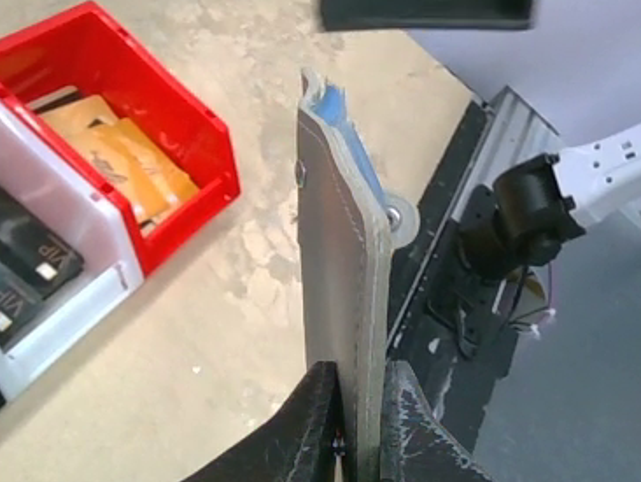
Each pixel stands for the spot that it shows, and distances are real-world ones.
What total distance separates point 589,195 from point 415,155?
238 millimetres

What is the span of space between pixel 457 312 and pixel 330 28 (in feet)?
1.578

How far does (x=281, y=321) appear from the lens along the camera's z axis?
23.01 inches

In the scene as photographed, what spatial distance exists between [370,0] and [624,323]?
2.265 ft

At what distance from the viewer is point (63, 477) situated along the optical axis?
45.6 centimetres

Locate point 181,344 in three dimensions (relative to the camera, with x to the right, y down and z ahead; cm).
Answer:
(-10.5, 7.9, 53.5)

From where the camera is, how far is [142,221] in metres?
0.554

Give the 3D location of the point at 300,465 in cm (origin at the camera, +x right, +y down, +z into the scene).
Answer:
(-0.3, 2.9, 8.8)

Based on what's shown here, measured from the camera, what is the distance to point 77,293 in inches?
18.58

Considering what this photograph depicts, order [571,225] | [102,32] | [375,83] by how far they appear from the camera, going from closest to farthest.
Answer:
[102,32]
[571,225]
[375,83]

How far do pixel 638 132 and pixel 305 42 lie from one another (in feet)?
1.221

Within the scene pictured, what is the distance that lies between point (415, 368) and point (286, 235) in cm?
17.1

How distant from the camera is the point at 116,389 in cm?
49.8

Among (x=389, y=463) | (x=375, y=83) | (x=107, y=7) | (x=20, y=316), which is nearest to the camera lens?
(x=389, y=463)

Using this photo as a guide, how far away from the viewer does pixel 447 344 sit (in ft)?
2.135

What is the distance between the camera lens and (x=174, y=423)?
0.505m

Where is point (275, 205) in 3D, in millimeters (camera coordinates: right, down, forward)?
(-40, -32, 639)

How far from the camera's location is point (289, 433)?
0.330 ft

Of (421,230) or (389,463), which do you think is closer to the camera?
(389,463)

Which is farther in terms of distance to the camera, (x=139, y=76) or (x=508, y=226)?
(x=508, y=226)

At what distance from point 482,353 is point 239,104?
341 mm

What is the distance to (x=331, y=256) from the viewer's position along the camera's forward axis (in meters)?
0.131

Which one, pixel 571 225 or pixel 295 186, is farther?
pixel 295 186
